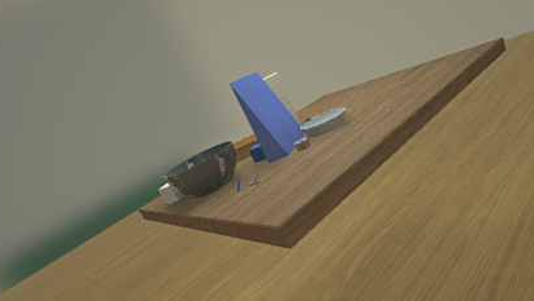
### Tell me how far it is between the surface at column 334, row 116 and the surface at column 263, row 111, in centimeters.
roughly 16 centimeters

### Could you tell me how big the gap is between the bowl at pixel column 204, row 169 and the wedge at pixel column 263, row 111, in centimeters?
roughly 5 centimeters

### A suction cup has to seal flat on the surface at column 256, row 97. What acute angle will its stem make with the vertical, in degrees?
roughly 75 degrees

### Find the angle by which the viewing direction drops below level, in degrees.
roughly 11 degrees

